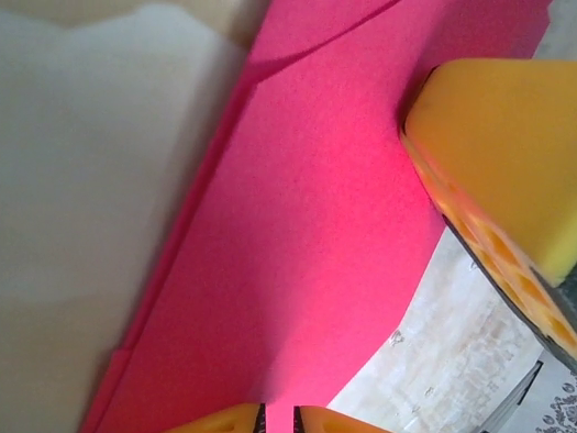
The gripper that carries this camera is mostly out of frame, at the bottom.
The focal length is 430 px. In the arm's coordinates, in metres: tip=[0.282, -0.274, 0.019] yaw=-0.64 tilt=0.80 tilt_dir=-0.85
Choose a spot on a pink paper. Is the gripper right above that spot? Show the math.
Pink paper: pixel (298, 252)
Where the gripper would land: (262, 410)
Error right in the image ≈ 0.010 m
Error up in the image ≈ 0.039 m
Image right, in the arm's axes = (cos(yaw), sin(yaw)) = (cos(-0.64), sin(-0.64)) = (0.802, -0.597)
Image up, in the arm's axes = (-sin(yaw), cos(yaw)) = (0.597, 0.802)
Move = error right · image right + error up · image up = 0.010 · (0.802, -0.597) + 0.039 · (0.597, 0.802) = (0.031, 0.025) m
Target = tip + move = (0.282, -0.274) + (0.031, 0.025) = (0.313, -0.249) m
Distance to move = √(0.031² + 0.025²) = 0.040 m
Lined up (within 0.02 m)? 0.040 ≥ 0.02, so no
